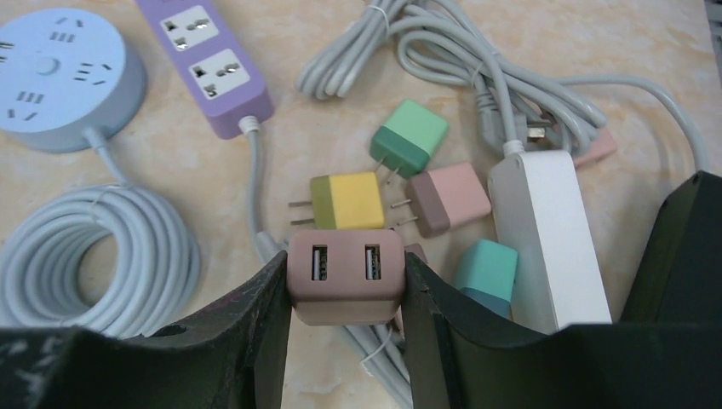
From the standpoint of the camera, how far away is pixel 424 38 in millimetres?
279

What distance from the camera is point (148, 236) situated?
0.682ft

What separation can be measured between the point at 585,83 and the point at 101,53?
0.37 metres

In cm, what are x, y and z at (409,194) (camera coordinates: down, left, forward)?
(-0.9, -3.3, 25.7)

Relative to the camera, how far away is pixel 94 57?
0.869ft

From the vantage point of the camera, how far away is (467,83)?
0.29m

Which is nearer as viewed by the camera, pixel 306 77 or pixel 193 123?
pixel 306 77

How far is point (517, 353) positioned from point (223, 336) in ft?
0.16

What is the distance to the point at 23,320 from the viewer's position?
0.19m

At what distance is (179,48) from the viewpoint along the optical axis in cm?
26.9

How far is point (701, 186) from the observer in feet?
0.75

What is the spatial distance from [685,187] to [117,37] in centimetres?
41.6

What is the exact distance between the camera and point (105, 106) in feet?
0.84

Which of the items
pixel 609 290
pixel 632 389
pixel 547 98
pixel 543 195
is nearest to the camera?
pixel 632 389

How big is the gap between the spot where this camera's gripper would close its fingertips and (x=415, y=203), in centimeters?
11.1

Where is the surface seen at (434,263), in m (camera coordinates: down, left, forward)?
(0.039, -0.051, 0.254)

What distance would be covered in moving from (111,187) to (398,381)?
20.2cm

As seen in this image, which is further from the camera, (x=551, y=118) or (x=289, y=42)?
(x=289, y=42)

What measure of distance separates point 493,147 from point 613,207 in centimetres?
10.8

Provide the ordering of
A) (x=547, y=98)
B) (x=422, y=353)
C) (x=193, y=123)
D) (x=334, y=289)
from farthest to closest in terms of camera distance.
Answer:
(x=193, y=123), (x=547, y=98), (x=334, y=289), (x=422, y=353)

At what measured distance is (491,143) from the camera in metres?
0.25

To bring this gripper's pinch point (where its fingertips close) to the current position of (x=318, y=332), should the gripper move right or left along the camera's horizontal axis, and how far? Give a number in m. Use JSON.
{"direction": "left", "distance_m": 0.023}

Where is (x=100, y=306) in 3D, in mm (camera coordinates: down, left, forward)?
(53, 139, 195)

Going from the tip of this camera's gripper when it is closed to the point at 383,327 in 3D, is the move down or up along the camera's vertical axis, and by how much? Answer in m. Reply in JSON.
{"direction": "down", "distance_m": 0.048}

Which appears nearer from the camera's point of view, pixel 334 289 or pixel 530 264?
pixel 334 289

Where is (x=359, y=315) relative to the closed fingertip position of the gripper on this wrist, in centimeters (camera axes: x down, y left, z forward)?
(2.0, -0.3, -1.2)

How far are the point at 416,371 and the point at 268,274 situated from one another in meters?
0.05
